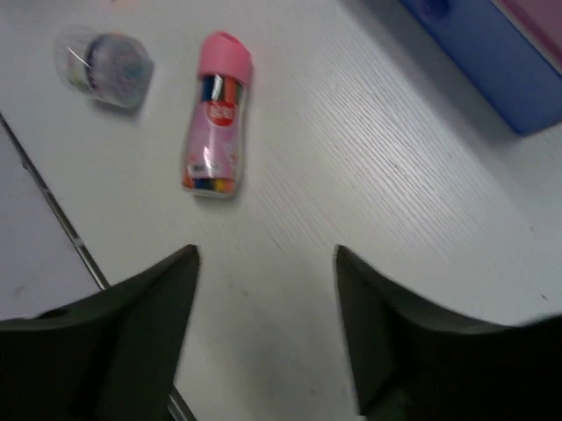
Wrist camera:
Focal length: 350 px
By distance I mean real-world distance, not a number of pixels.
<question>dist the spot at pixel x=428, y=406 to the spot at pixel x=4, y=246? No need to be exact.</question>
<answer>Around 42 centimeters.</answer>
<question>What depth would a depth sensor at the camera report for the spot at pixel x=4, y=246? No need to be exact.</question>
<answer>The spot at pixel x=4, y=246 sits about 35 centimeters away.</answer>
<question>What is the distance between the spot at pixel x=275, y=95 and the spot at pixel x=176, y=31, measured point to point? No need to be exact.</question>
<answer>Looks like 12 centimeters.</answer>
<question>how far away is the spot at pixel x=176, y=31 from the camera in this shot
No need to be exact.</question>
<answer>The depth is 32 centimeters.</answer>
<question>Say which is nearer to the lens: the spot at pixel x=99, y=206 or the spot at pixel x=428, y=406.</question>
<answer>Should be the spot at pixel x=428, y=406.</answer>
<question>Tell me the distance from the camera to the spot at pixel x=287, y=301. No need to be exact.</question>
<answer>29 centimeters or so.</answer>
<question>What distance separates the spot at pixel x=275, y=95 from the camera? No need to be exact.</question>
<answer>I'd estimate 30 centimeters.</answer>
